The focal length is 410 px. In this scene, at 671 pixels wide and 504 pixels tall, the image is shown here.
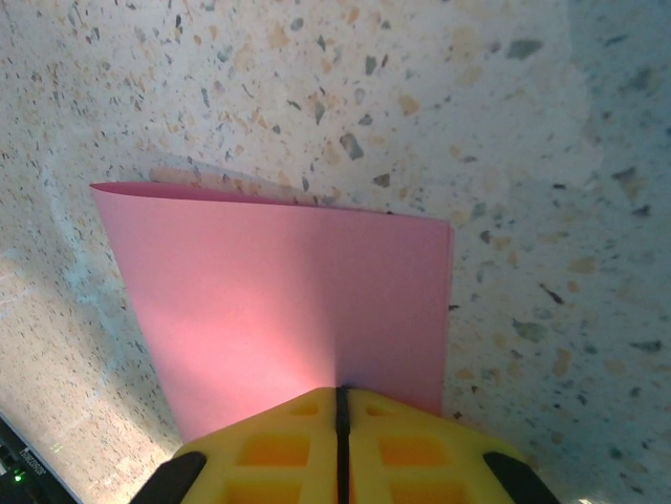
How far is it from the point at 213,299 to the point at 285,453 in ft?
0.147

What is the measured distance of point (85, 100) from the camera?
10.9 centimetres

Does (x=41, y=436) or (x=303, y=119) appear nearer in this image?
(x=303, y=119)

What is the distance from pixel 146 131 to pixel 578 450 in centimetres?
11.0

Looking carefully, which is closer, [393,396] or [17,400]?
[393,396]

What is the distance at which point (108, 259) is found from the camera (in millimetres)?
138

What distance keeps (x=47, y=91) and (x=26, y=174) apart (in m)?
0.049

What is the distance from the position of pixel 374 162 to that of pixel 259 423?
4.9 cm

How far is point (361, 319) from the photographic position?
0.080 m

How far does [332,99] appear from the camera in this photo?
67 mm

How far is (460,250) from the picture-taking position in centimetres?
6.4

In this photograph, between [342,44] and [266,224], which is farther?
[266,224]

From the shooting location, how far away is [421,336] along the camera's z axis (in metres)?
0.074

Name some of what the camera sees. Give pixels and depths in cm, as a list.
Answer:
- sheet (283,294): 8.8 cm

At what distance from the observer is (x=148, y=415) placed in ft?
0.570

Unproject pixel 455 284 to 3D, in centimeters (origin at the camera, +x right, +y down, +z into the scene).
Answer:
(1.9, 0.4, 6.7)

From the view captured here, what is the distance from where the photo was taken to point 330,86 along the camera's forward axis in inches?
2.60

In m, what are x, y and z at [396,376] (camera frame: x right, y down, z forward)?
(0.012, 0.024, 0.081)
